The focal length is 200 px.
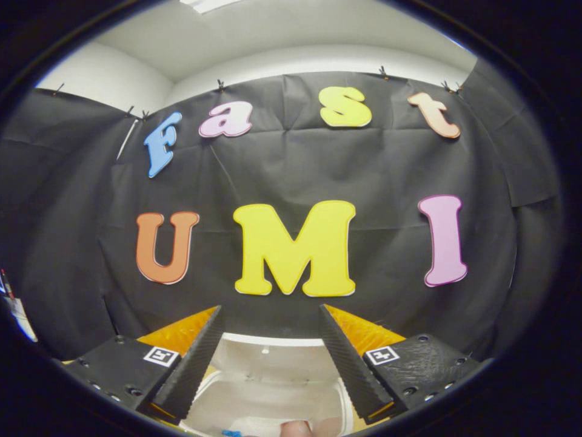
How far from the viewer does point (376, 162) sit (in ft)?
1.764

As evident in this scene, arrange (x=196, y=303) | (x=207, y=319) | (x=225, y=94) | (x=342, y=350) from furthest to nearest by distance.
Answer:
(x=225, y=94)
(x=196, y=303)
(x=207, y=319)
(x=342, y=350)

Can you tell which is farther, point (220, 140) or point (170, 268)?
point (220, 140)

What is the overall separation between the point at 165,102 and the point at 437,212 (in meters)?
2.250

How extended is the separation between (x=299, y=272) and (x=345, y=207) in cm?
24.1

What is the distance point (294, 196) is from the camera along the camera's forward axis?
1.808ft

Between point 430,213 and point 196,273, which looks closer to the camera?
point 430,213

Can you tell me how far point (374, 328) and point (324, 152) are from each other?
1.865ft

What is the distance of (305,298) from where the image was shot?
504 mm

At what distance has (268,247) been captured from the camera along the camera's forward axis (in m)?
0.537

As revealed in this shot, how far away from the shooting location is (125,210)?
62.5 centimetres

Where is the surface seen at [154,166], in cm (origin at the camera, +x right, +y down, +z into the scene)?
(-59.3, -27.1, 66.7)

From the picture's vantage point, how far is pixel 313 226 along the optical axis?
20.78 inches

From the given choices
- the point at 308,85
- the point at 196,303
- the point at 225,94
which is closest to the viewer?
the point at 196,303

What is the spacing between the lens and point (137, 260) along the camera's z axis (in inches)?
22.55

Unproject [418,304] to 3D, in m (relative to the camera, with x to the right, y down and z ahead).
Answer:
(0.387, 0.279, 0.425)

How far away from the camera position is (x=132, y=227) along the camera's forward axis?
608 mm

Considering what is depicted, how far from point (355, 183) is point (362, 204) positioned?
7.4cm

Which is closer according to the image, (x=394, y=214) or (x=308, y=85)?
(x=394, y=214)

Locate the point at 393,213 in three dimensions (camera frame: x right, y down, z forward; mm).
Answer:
(296, -19, 501)

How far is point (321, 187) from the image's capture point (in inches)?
21.59

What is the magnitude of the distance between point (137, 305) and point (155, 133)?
947mm

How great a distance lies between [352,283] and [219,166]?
594mm
